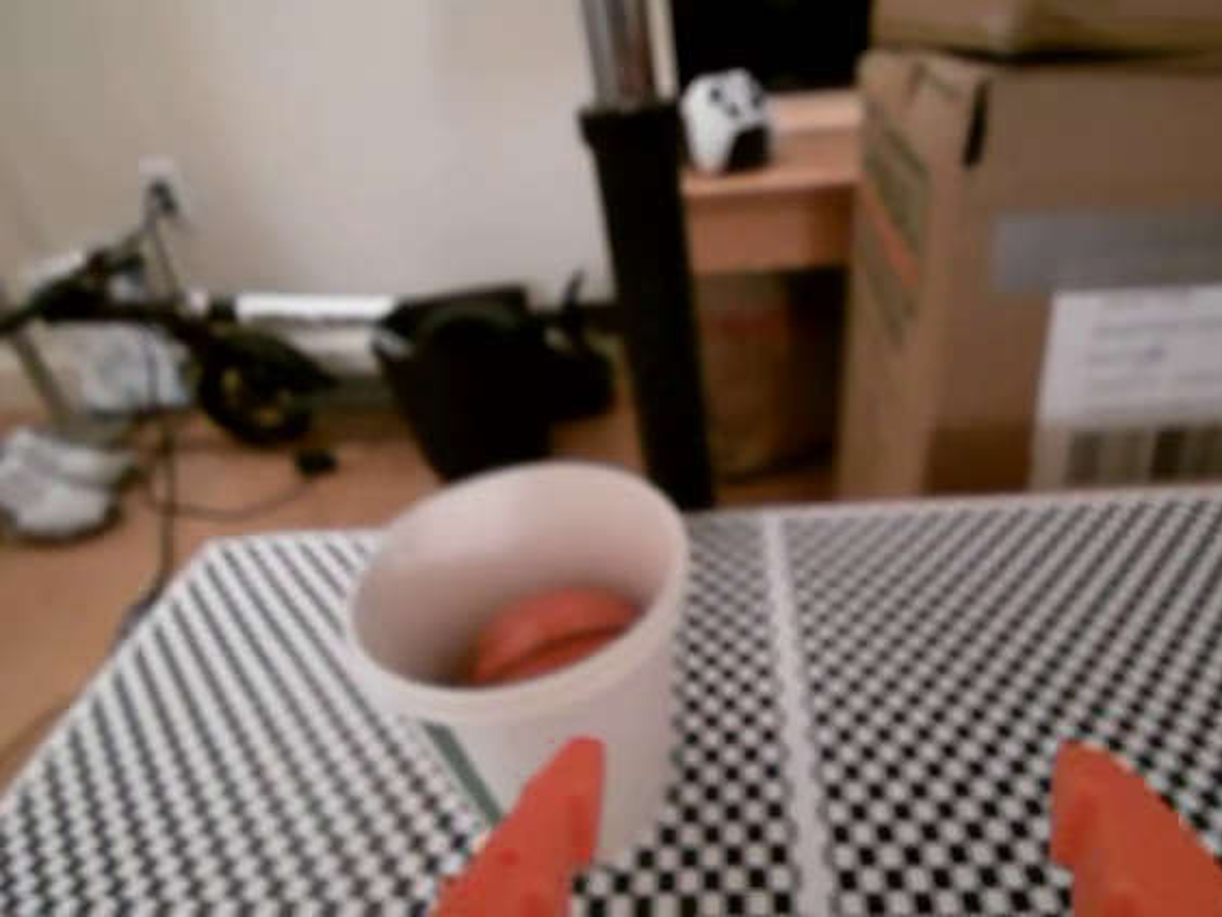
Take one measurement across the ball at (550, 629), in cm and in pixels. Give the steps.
Real span ≈ 5.4 cm
Opposite edges: (464, 672), (621, 594)
Span in pixels = √((621 - 464)² + (672 - 594)²) = 175 px
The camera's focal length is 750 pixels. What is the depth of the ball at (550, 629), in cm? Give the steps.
Distance from the camera = focal length · real span / span in pixels = 750 · 5.4 / 175 = 23.1 cm
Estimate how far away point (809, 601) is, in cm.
30.1
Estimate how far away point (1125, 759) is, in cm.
23.7
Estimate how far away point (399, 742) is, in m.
0.27
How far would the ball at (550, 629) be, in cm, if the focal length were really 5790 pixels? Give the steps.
Distance from the camera = focal length · real span / span in pixels = 5790 · 5.4 / 175 = 178.7 cm
